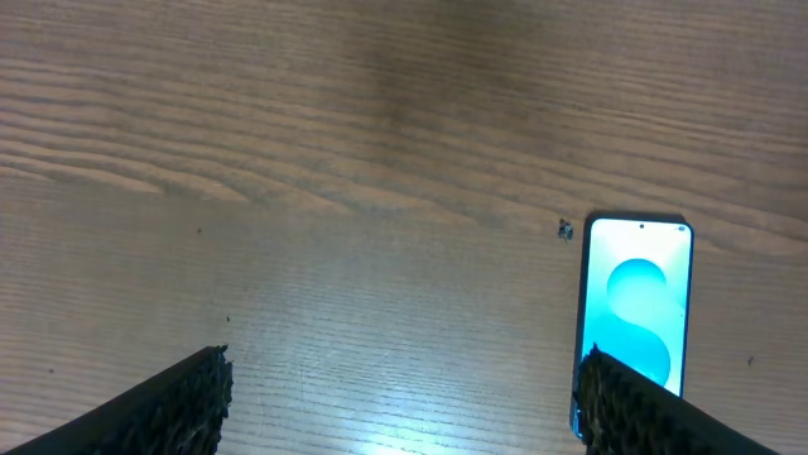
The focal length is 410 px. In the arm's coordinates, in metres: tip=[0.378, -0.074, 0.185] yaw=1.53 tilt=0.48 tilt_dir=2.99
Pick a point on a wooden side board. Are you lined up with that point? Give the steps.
Wooden side board: at (394, 322)
Spot straight below the gripper: (389, 283)
Gap right in the image ~ 0.003 m
Gap up in the image ~ -0.028 m
Image right, in the arm's axes = (cos(yaw), sin(yaw)) = (cos(1.53), sin(1.53)) = (0.041, 0.999)
Image up, in the arm's axes = (-sin(yaw), cos(yaw)) = (-0.999, 0.041)
Move = gap right * image right + gap up * image up = 0.003 * (0.041, 0.999) + (-0.028) * (-0.999, 0.041) = (0.028, 0.002) m
Target = tip + move = (0.378, -0.074) + (0.028, 0.002) = (0.406, -0.072) m
Distance to move = sqrt(0.028**2 + 0.002**2) = 0.028 m
Lined up (within 0.02 m)? 0.028 >= 0.02, so no
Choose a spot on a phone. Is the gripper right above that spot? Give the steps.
Phone: at (638, 244)
Spot straight below the gripper: (389, 283)
Gap right in the image ~ 0.172 m
Gap up in the image ~ 0.028 m
Image right, in the arm's axes = (cos(yaw), sin(yaw)) = (cos(1.53), sin(1.53)) = (0.041, 0.999)
Image up, in the arm's axes = (-sin(yaw), cos(yaw)) = (-0.999, 0.041)
Move = gap right * image right + gap up * image up = 0.172 * (0.041, 0.999) + 0.028 * (-0.999, 0.041) = (-0.021, 0.173) m
Target = tip + move = (0.378, -0.074) + (-0.021, 0.173) = (0.357, 0.099) m
Distance to move = sqrt((-0.021)**2 + 0.173**2) = 0.174 m
Lined up (within 0.02 m)? 0.174 >= 0.02, so no
